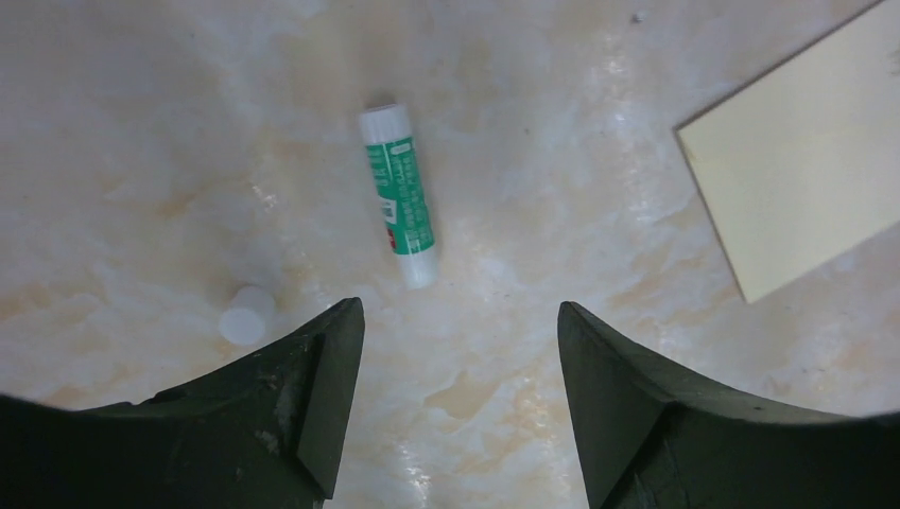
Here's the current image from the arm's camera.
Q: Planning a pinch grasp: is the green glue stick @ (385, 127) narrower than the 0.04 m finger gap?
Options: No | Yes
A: Yes
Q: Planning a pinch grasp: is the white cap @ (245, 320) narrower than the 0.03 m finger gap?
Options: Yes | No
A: Yes
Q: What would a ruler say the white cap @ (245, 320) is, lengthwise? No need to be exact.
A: 0.03 m
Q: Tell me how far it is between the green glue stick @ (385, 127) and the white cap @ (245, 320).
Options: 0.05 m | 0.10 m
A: 0.10 m
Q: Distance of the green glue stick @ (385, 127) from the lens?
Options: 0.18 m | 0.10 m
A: 0.18 m
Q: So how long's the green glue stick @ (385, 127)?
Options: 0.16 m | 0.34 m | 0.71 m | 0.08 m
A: 0.08 m
